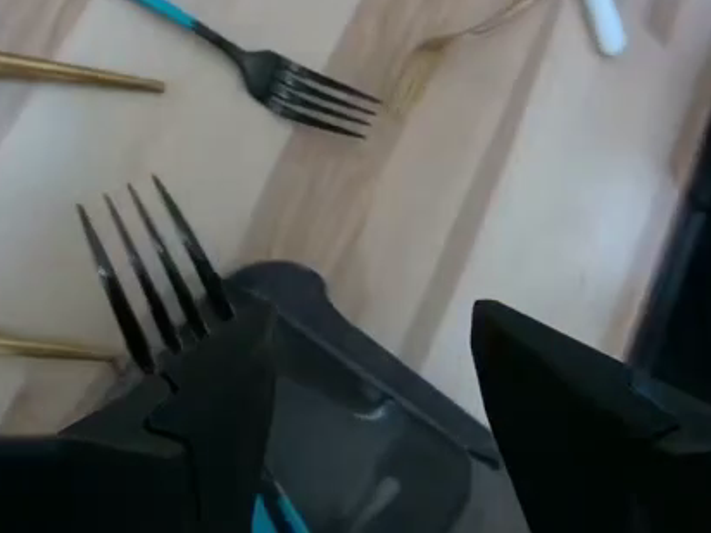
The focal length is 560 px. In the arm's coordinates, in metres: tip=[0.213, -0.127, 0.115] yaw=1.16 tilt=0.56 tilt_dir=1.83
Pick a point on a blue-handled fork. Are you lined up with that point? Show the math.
Blue-handled fork: at (176, 280)
Going straight down, the gripper lands at: (215, 276)
Offset right in the picture ≈ -0.015 m
Offset up in the picture ≈ -0.001 m
Picture right, in the arm's axes = (cos(yaw), sin(yaw)) = (cos(1.16), sin(1.16)) = (0.399, 0.917)
Picture up, in the arm's axes = (-sin(yaw), cos(yaw)) = (-0.917, 0.399)
Move = offset right × picture right + offset up × picture up = -0.015 × (0.399, 0.917) + (-0.001) × (-0.917, 0.399) = (-0.005, -0.014) m
Goal = tip + move = (0.213, -0.127) + (-0.005, -0.014) = (0.208, -0.141) m
Length of the move = √((-0.005)² + (-0.014)²) = 0.015 m
Lined up (within 0.02 m)? 0.015 < 0.02, so yes
